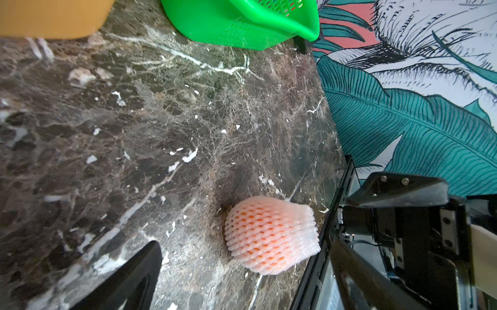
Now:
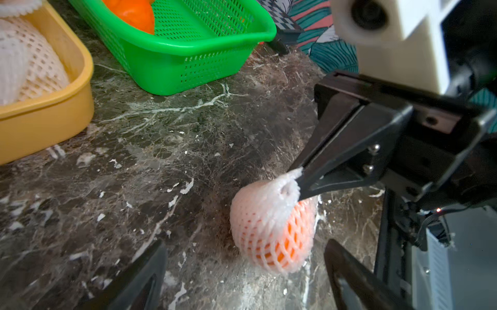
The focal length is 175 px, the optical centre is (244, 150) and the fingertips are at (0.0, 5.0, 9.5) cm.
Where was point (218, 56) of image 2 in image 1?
[264, 31]
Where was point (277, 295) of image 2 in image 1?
[241, 277]
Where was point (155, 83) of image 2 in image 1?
[188, 21]
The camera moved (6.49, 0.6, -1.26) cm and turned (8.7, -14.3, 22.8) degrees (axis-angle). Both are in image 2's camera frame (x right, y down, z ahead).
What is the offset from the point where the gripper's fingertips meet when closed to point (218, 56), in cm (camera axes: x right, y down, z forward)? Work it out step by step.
Match in image 1: (264, 31)
Lens distortion: small
Corrected for the turn = (264, 31) rotated by (-8.7, 14.3, -22.8) degrees = (264, 57)
Disparity in x = 264 − 218 = 46 px
Pixels from centre = 264 − 244 = 20 px
Depth = (focal length × move right − pixels from centre × move ahead) / disparity = (175 × 6.49 − 20 × (-1.26)) / 46 = (1135.75 − (-25.2)) / 46 = 1160.95 / 46 = 25.2 cm
Right of the camera ≈ -3.8 cm
Down from the camera ≈ -12.6 cm
Offset = (right, down, depth) − fingertips = (-3.8, -12.6, 25.2) − (0.0, 5.0, 9.5) = (-3.8, -17.6, 15.7) cm
Between the fingers? no
